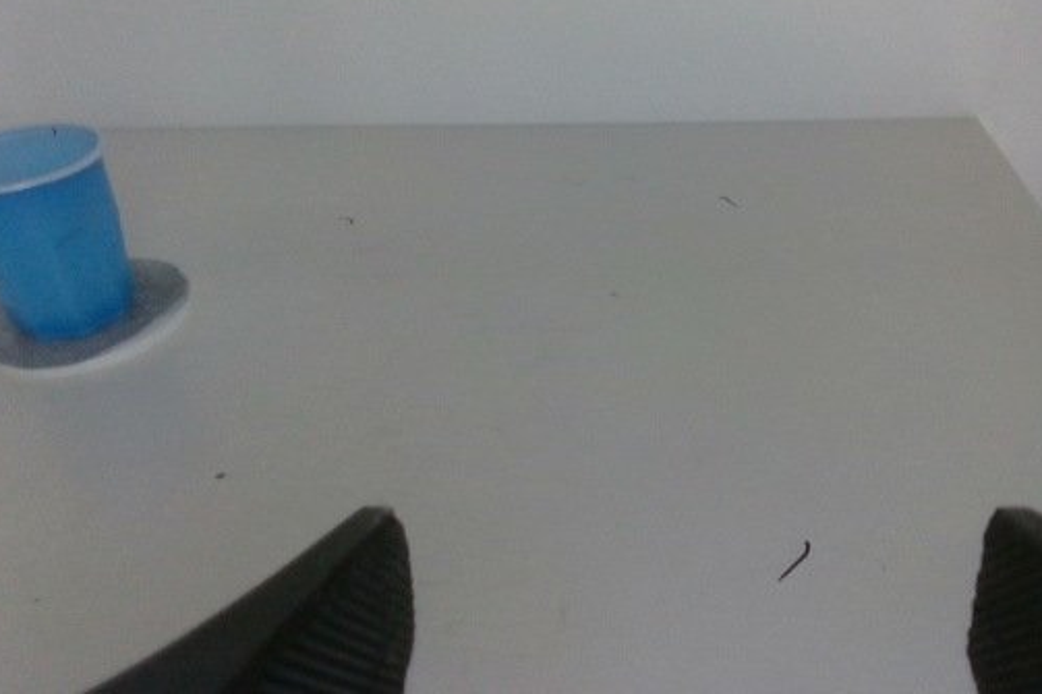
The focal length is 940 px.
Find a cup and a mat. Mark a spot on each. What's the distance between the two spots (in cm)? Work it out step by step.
Cup: at (52, 228), depth ≈ 38.6 cm
Mat: at (156, 297), depth ≈ 45.1 cm
Gap across the image ≈ 2.8 cm
Depth gap = 45.1 − 38.6 = 6.5 cm
Straight-line distance = √(gap across the image² + depth gap²) = √(2.8² + 6.5²) = 7.1 cm
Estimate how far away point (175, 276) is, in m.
0.47
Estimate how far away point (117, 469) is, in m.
0.35
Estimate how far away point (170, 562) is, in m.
0.31
